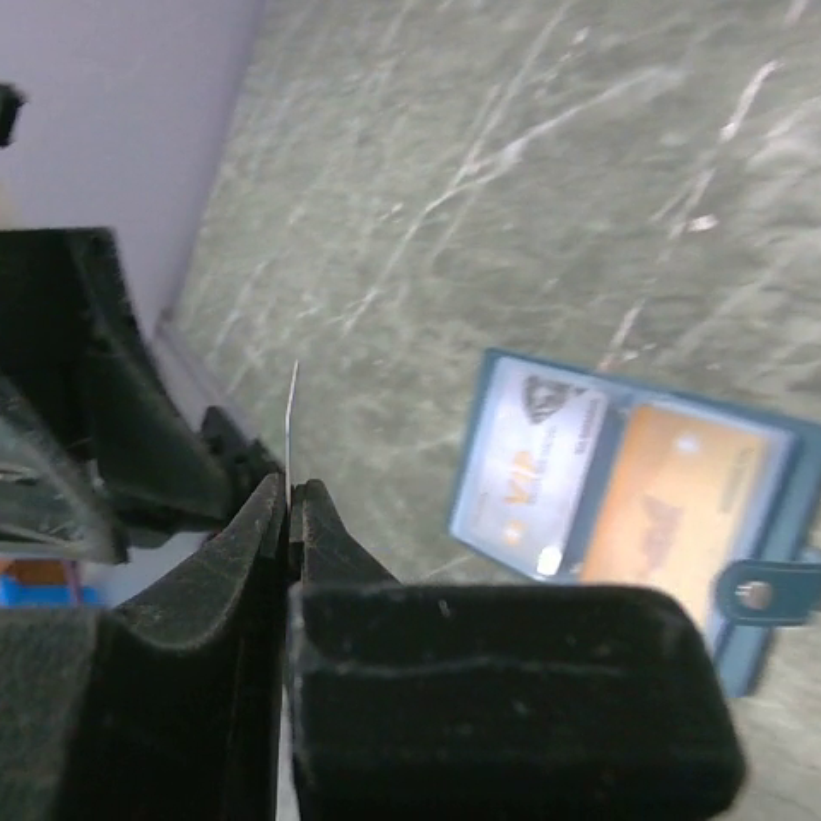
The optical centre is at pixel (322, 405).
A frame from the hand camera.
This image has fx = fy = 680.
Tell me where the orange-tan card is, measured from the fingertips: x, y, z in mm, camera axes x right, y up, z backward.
(145, -9, -110)
